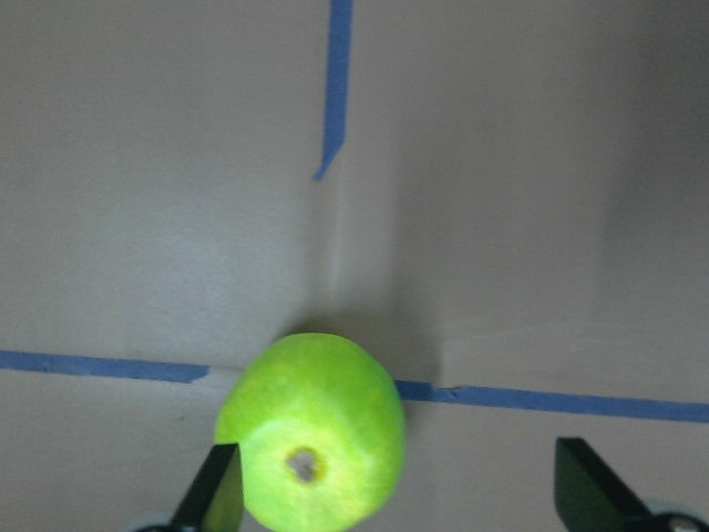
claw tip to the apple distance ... 4.0 centimetres
